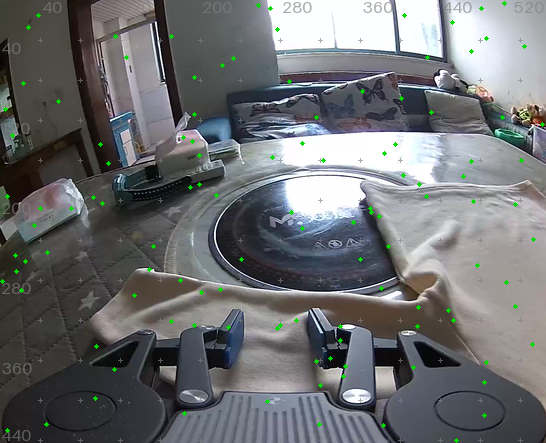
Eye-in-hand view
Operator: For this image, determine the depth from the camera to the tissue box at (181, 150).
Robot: 42.0 cm
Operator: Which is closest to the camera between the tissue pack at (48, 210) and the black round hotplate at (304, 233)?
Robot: The black round hotplate
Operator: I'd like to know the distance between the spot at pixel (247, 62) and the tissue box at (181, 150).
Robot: 180.4 cm
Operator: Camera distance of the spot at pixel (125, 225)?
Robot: 32.4 cm
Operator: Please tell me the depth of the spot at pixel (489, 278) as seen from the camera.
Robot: 17.0 cm
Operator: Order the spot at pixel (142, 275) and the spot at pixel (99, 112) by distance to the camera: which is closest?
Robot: The spot at pixel (142, 275)
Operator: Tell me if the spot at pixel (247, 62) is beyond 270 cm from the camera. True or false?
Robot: False
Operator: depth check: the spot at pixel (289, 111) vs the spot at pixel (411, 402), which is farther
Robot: The spot at pixel (289, 111)
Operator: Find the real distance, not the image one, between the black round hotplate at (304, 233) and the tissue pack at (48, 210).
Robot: 39.9 cm
